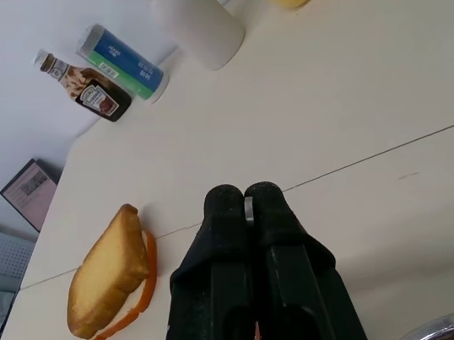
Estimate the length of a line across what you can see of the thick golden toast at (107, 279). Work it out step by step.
Actual span: about 13.5 cm
Edge pixels: (70, 331), (141, 232)
Span in the image = sqrt((141 - 70)^2 + (331 - 232)^2) = 122 px
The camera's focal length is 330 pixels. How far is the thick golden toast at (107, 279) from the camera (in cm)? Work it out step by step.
Distance from the camera = focal length * actual span / span in the image = 330 * 13.5 / 122 = 36.5 cm
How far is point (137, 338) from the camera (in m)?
0.328
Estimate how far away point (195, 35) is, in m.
0.421
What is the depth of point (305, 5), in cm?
37.4
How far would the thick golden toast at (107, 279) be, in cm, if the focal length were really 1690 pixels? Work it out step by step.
Distance from the camera = focal length * actual span / span in the image = 1690 * 13.5 / 122 = 187.0 cm
